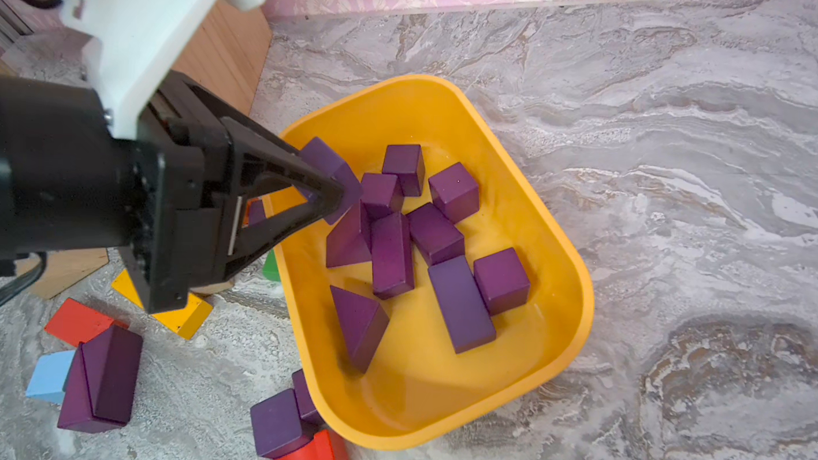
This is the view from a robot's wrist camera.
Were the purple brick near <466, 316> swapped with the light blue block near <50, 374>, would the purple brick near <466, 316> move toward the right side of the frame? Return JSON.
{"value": "no"}
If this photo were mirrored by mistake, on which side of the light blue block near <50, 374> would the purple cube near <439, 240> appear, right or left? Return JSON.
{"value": "left"}
